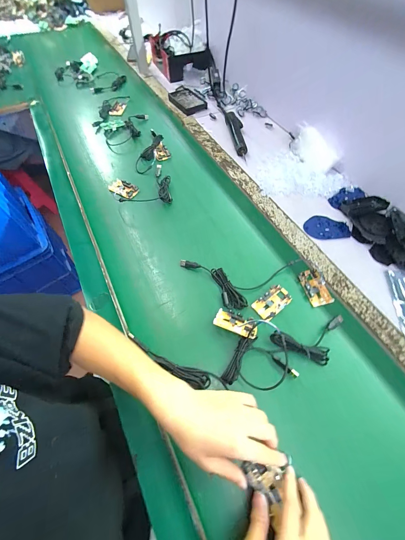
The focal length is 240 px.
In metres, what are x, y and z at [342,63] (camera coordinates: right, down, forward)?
(0.521, -0.768, 0.843)

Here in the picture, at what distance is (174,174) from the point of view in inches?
27.21

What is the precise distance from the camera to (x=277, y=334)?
1.436 feet

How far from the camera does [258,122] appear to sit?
84.9 centimetres

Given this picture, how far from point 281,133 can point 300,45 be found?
1.248 feet

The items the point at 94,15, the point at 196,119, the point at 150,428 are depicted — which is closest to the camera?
the point at 150,428

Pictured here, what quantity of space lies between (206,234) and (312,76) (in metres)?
0.90

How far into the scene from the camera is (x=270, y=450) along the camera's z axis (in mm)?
323

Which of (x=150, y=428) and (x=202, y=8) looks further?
(x=202, y=8)

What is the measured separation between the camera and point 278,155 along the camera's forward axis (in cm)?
72.5

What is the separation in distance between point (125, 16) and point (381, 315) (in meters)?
2.42

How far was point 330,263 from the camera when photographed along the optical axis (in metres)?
0.54

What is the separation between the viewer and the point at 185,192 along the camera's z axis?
651mm

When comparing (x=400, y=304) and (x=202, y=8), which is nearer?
(x=400, y=304)

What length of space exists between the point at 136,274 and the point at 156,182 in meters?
0.32

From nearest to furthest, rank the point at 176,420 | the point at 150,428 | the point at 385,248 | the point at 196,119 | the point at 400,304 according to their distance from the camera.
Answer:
the point at 176,420 < the point at 150,428 < the point at 400,304 < the point at 385,248 < the point at 196,119

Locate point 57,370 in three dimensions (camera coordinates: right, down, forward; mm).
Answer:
(-213, 146, 353)

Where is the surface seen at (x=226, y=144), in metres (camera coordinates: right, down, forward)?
(0.078, -0.412, 0.750)

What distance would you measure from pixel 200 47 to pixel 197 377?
51.09 inches

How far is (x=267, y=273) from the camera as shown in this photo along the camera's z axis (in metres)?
0.52

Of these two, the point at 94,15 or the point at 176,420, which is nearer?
the point at 176,420

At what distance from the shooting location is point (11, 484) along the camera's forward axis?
0.19 metres

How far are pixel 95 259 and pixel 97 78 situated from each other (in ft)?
3.52
